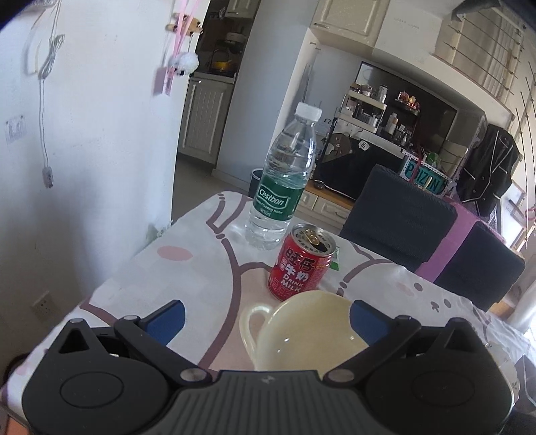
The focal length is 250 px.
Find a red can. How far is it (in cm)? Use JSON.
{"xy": [304, 259], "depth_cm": 29.0}
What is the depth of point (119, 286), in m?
0.271
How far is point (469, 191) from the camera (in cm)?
142.7
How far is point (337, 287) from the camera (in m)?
0.384
